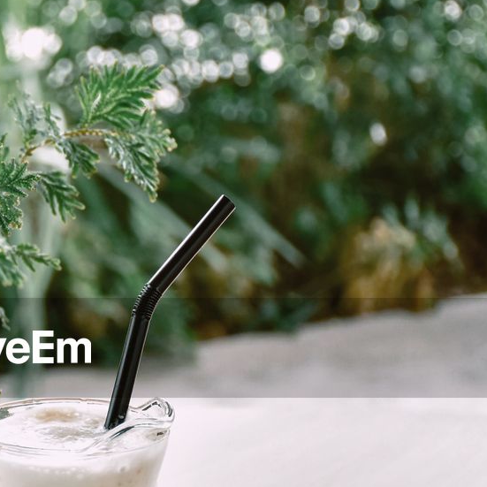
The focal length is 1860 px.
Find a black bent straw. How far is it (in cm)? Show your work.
Position in the image: (152, 301)
Edge pixels: (104, 425), (224, 194)
Span in pixels = sqrt((224 - 104)^2 + (425 - 194)^2) = 260 px
True span ≈ 9.6 cm
Depth = focal length * true span / span in pixels = 1860 * 9.6 / 260 = 68.7 cm
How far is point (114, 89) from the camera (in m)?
0.783
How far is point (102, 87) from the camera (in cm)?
78.4
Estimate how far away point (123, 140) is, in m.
0.782
